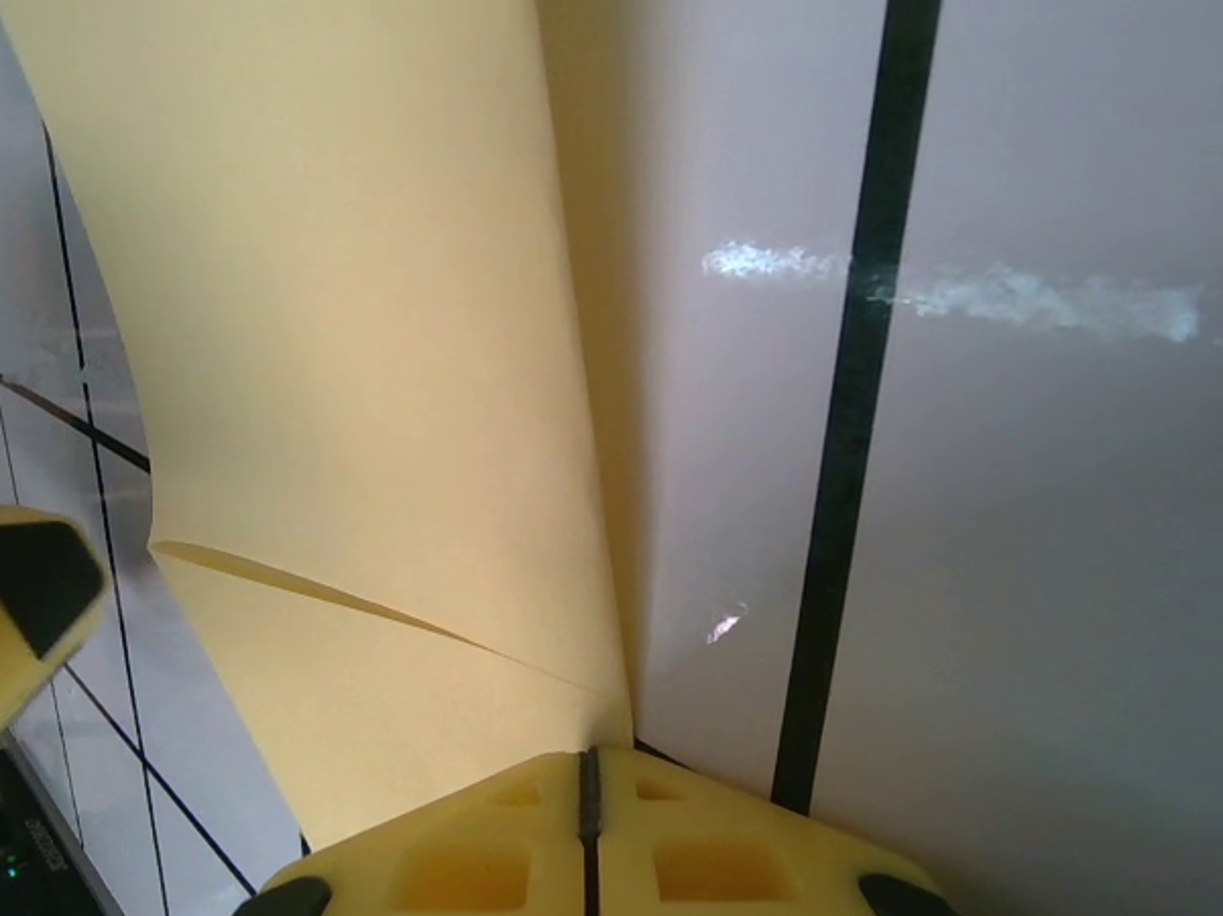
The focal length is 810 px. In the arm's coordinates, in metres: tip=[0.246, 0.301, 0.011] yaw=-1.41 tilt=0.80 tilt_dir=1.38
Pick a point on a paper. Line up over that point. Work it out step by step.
Paper: pixel (316, 182)
Where the gripper would land: (607, 785)
Offset right in the picture ~ -0.047 m
Offset up in the picture ~ 0.072 m
Picture right, in the arm's axes = (cos(yaw), sin(yaw)) = (cos(-1.41), sin(-1.41)) = (0.160, -0.987)
Picture up, in the arm's axes = (-sin(yaw), cos(yaw)) = (0.987, 0.160)
Move = offset right * picture right + offset up * picture up = -0.047 * (0.160, -0.987) + 0.072 * (0.987, 0.160) = (0.064, 0.058) m
Goal = tip + move = (0.246, 0.301) + (0.064, 0.058) = (0.310, 0.359) m
Length of the move = sqrt(0.064**2 + 0.058**2) = 0.086 m
Already lined up (within 0.02 m)? 0.086 >= 0.02, so no
